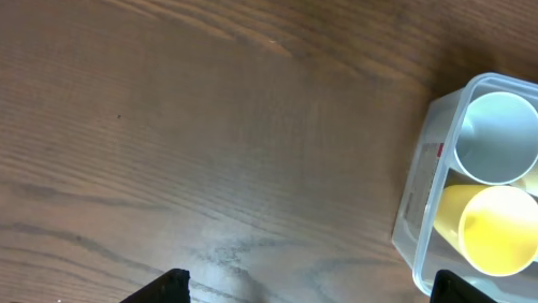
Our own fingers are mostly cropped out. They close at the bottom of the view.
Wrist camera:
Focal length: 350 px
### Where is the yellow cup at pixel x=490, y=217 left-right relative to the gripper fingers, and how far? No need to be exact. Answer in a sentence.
The side-to-side move that centers the gripper on the yellow cup at pixel x=490, y=217 is 0.17 meters right.

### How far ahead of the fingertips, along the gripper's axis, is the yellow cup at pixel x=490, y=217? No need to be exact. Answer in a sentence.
The fingertips would come level with the yellow cup at pixel x=490, y=217 after a forward move of 0.20 meters.

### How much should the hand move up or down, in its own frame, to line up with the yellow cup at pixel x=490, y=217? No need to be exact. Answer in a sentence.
The up/down offset of the yellow cup at pixel x=490, y=217 from the tool axis, in gripper coordinates, is 0.11 meters down.

